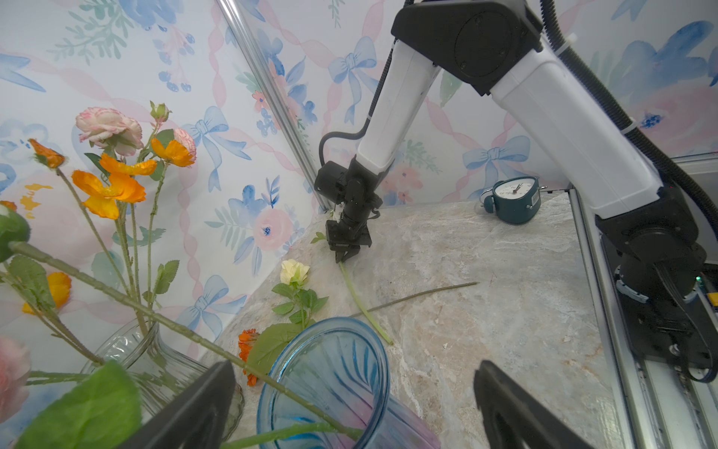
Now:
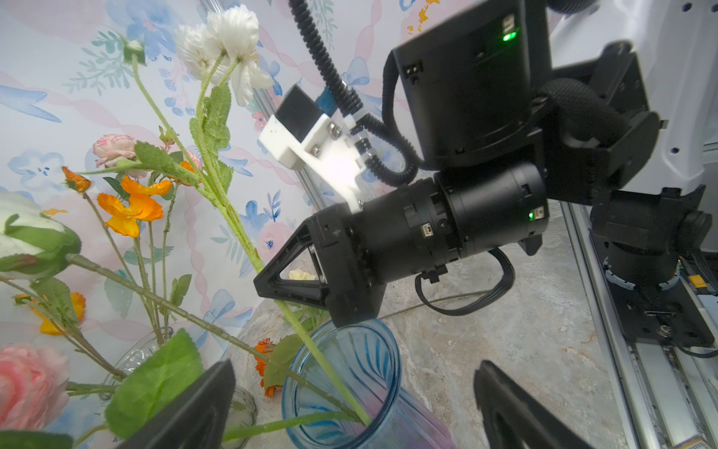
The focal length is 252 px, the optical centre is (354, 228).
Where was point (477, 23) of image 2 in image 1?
moved
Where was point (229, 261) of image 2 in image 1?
[224, 247]
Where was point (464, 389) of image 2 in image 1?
[458, 396]
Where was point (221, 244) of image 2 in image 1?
[215, 229]
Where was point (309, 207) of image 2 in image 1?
[309, 194]
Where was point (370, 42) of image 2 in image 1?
[378, 21]
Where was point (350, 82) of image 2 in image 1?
[356, 64]
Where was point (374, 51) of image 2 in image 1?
[383, 31]
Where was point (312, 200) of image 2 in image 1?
[312, 187]
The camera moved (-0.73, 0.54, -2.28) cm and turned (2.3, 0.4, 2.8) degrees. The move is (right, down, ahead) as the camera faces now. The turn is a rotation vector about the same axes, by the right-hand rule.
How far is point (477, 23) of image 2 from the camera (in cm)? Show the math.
In image 1: it moved, so can't triangulate
Depth by eye ≈ 9.9 cm
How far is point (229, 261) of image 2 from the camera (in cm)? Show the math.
In image 1: (224, 247)
Lens distortion: small
Corrected for the turn = (224, 247) rotated by (-2.3, -0.4, -2.8) degrees = (223, 264)
Disparity in x = 223 - 229 = -6 px, too small to triangulate
Depth by eye ≈ 67.5 cm
